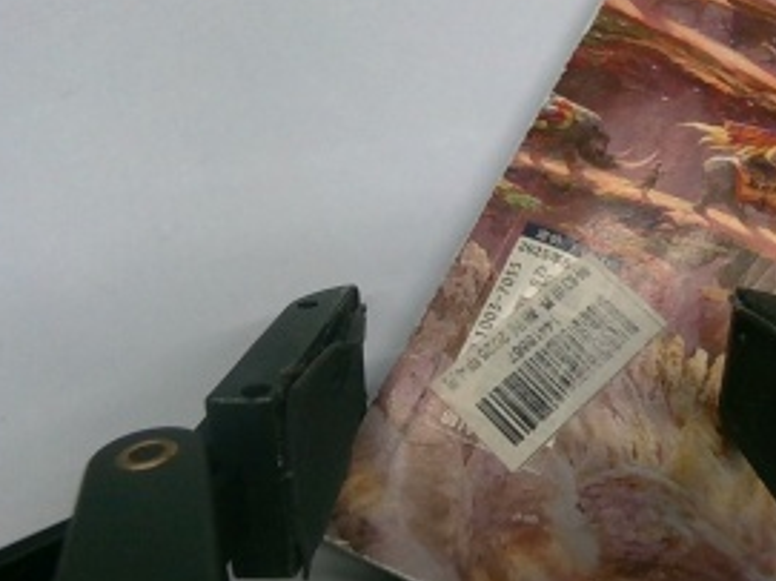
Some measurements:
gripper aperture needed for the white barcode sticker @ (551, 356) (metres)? Roughly 0.02 meters
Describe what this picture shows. A black two-fingered gripper is positioned over a flat item with colourful fantasy-style artwork and overlapping printed labels, resting on a pale surface.
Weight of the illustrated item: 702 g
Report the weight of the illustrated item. The illustrated item weighs 702 g.
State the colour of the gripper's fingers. The gripper's fingers are black.
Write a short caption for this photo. A robot gripper reaches for an illustrated item with stickers on it.
